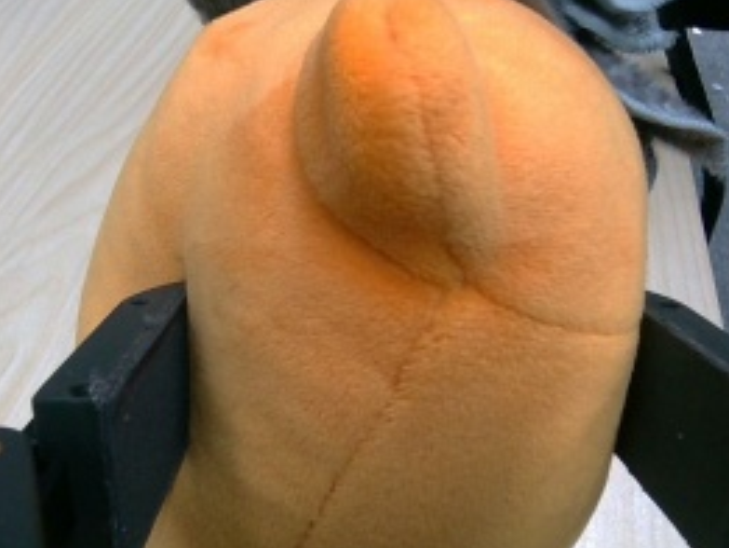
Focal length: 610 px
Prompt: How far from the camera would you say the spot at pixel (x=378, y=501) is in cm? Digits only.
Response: 7.4

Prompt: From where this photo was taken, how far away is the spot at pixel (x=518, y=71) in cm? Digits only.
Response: 7.4

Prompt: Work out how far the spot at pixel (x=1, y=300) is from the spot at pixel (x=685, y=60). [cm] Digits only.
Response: 32.3

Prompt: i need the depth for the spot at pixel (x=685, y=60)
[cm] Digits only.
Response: 30.3

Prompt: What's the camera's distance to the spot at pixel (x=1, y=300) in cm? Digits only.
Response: 21.2

